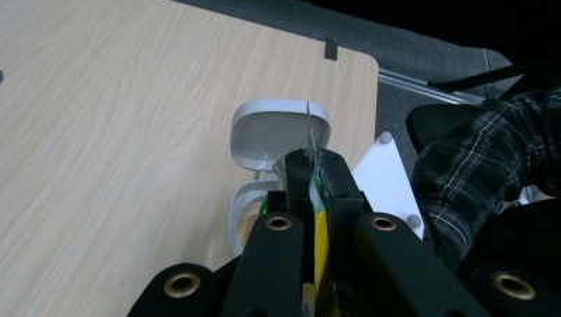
**Question:** So how far away from us is the point at [317, 64] in this picture? (in cm) Digits only.
**Answer:** 49.4

**Question:** If you measured straight from the point at [90, 104] to the point at [317, 64] with a ruler, what would you get? (in cm) Digits only.
**Answer:** 33.1

**Question:** Report the depth value at the point at [112, 6]. (in cm) Digits only.
**Answer:** 48.9

**Question:** The point at [90, 104] and the point at [192, 9]: which is further from the camera?
**Answer:** point at [192, 9]

**Question:** I'd like the distance from the camera to the point at [367, 69]. (in cm) Digits only.
**Answer:** 50.7

**Question:** 20 centimeters — is the point at [515, 154] closer than that to the camera? Yes or no?
**Answer:** no

**Question:** How far apart are the point at [45, 14] and the point at [515, 154] in real space, point to point? (in cm) Digits only.
**Answer:** 65.6

